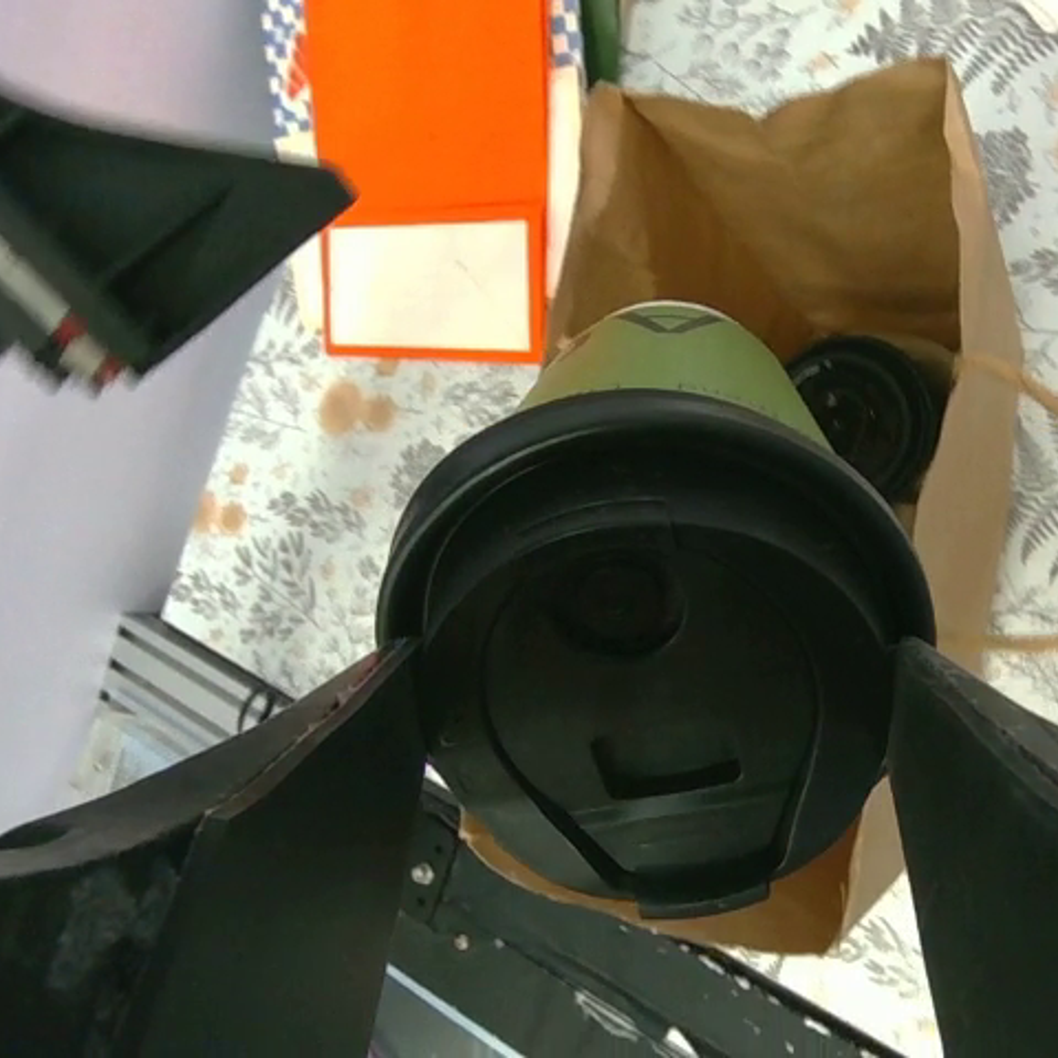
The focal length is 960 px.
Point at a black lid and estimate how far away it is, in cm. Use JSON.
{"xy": [655, 583], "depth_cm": 13.0}
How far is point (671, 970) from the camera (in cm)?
59.0
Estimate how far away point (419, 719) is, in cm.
13.9
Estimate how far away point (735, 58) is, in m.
0.648
